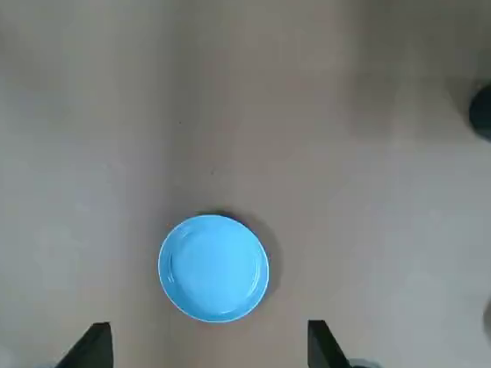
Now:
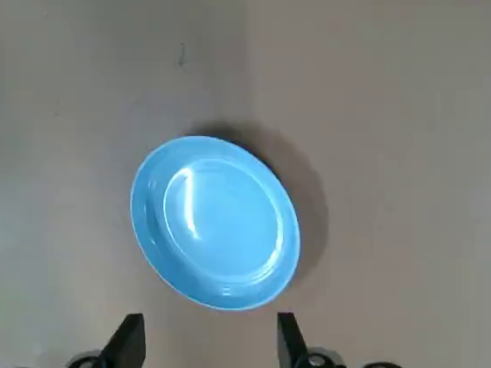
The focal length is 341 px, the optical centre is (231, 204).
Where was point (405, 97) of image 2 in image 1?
[326, 212]
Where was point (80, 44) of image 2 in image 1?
[146, 145]
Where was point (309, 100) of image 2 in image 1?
[282, 205]
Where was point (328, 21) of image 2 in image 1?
[296, 171]
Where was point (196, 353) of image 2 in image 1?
[180, 356]
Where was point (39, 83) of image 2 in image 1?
[103, 160]
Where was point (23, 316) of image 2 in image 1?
[9, 335]
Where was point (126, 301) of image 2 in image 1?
[130, 318]
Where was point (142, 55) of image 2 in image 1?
[189, 162]
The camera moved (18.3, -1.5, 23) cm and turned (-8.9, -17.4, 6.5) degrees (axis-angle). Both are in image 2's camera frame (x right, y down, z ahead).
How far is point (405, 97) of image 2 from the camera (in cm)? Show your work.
Same point in image 1: (326, 212)
Lens distortion: small
Without the rotation = (326, 212) rotated by (8.9, 17.4, -6.5) degrees = (451, 136)
Parallax in x = 451 - 405 = 46 px
Pixels from centre = 451 - 231 = 220 px
Depth = (focal length * move right - pixels from centre * move ahead) / parallax = (341 * 18.3 - 220 * 23) / 46 = (6240.3 - 5060) / 46 = 1180.3 / 46 = 25.7 cm
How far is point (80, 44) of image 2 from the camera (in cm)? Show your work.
Same point in image 1: (146, 145)
Lens distortion: small
Without the rotation = (146, 145) rotated by (8.9, 17.4, -6.5) degrees = (241, 95)
Parallax in x = 241 - 80 = 161 px
Pixels from centre = 241 - 231 = 10 px
Depth = (focal length * move right - pixels from centre * move ahead) / parallax = (341 * 18.3 - 10 * 23) / 161 = (6240.3 - 230) / 161 = 6010.3 / 161 = 37.3 cm
